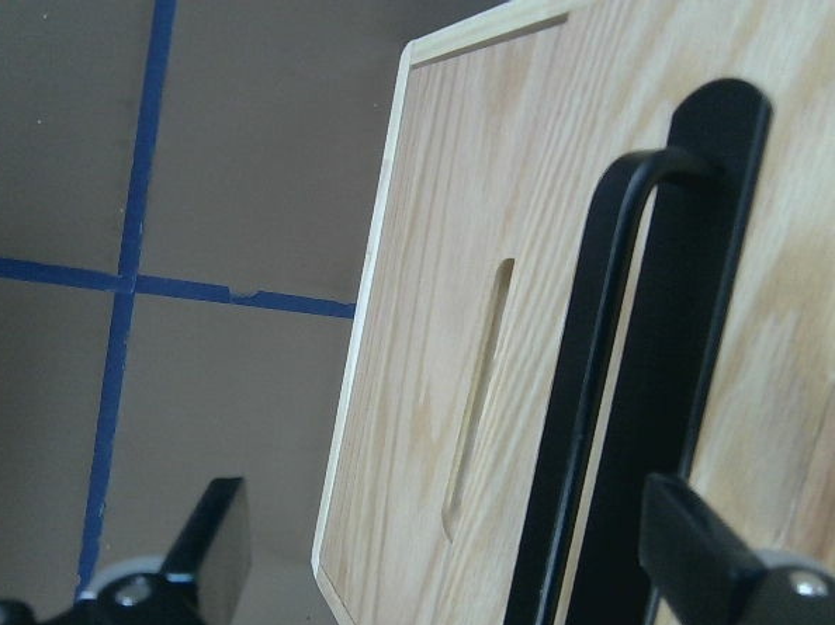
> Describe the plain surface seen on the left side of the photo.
grey surface with crossing blue lines
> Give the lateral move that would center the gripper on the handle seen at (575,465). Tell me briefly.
3.4 centimeters to the right to line up with the handle seen at (575,465).
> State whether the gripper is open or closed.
The gripper is open, with its fingers wide apart.
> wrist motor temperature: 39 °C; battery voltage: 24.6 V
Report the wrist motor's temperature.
The wrist motor's temperature is 39 °C.
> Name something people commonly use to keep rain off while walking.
an umbrella
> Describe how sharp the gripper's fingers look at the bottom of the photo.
blurry and out of focus
